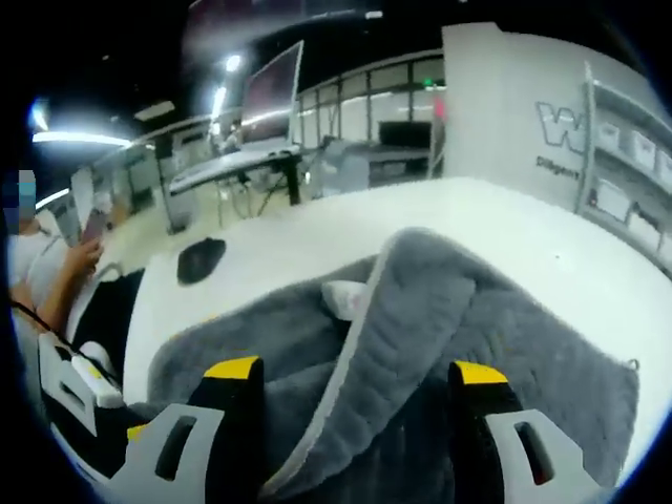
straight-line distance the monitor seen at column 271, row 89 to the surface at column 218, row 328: 20 in
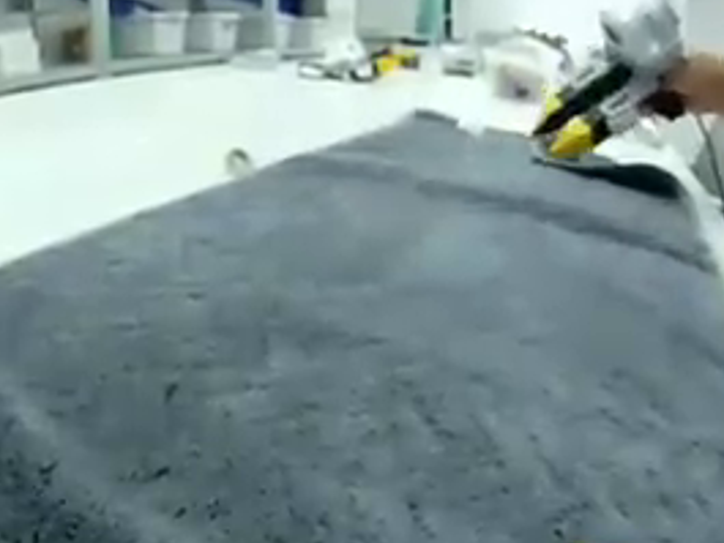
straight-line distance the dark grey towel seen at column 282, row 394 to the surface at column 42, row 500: 3 in
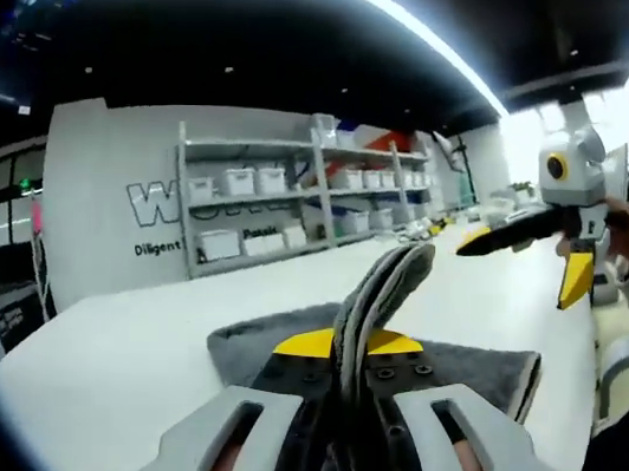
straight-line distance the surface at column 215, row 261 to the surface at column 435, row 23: 138 in
